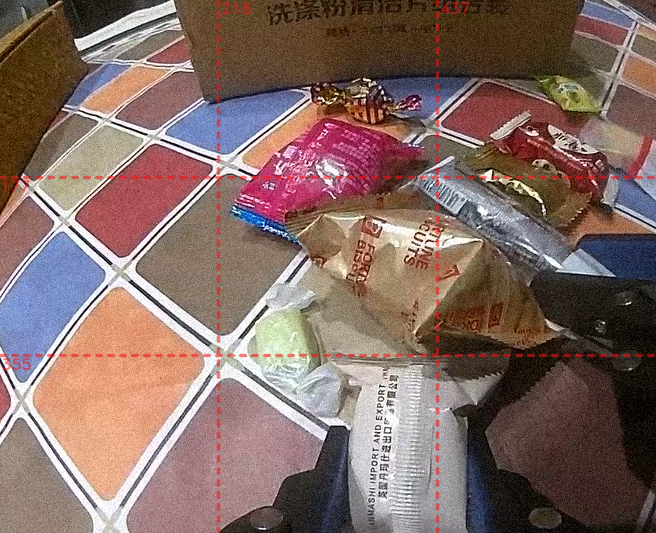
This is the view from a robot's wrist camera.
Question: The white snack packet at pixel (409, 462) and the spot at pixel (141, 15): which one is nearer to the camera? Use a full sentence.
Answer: Depth-wise, of the white snack packet at pixel (409, 462) and the spot at pixel (141, 15), the nearer is the white snack packet at pixel (409, 462).

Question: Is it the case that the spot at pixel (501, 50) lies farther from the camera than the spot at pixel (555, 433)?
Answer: Yes.

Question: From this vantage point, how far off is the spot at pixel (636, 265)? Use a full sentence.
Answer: In this image, the depth of the spot at pixel (636, 265) is roughly 12.0 centimeters.

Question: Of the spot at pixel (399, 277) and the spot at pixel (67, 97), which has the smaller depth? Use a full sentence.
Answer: For the spot at pixel (399, 277) versus the spot at pixel (67, 97), closer to the camera is the spot at pixel (399, 277).

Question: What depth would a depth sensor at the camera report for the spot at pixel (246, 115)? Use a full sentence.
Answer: The scene depth at the spot at pixel (246, 115) is 24.7 centimeters.

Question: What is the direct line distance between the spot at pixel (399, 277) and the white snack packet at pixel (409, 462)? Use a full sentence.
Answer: The Euclidean distance from the spot at pixel (399, 277) to the white snack packet at pixel (409, 462) measures 4.9 centimeters.

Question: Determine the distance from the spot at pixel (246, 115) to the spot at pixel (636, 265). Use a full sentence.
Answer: The actual distance between the spot at pixel (246, 115) and the spot at pixel (636, 265) is close to 21.8 centimeters.

